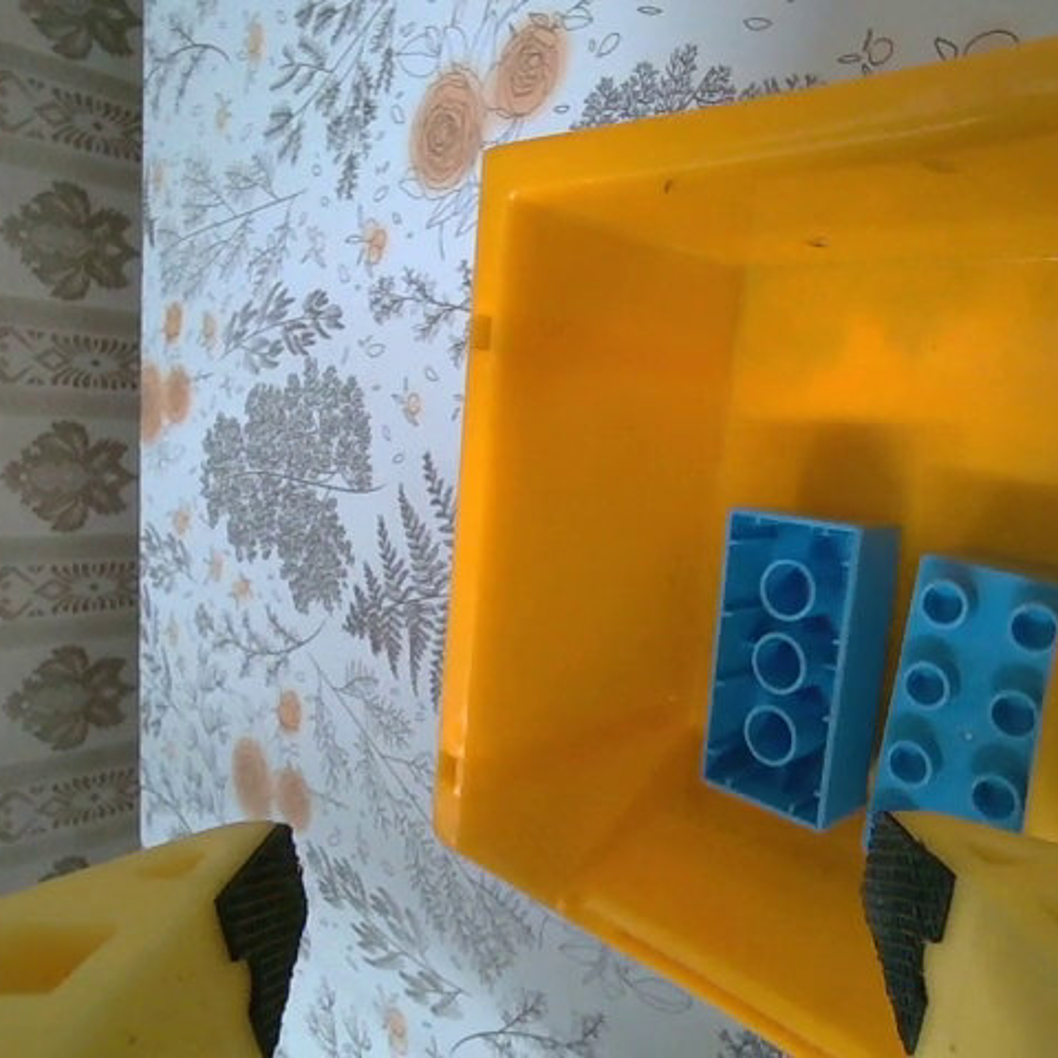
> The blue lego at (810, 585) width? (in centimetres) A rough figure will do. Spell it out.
Four centimetres
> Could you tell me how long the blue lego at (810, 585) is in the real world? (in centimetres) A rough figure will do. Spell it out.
Six centimetres
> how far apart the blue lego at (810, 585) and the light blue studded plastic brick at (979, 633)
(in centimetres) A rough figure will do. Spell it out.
Four centimetres
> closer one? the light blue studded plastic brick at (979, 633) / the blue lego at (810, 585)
The light blue studded plastic brick
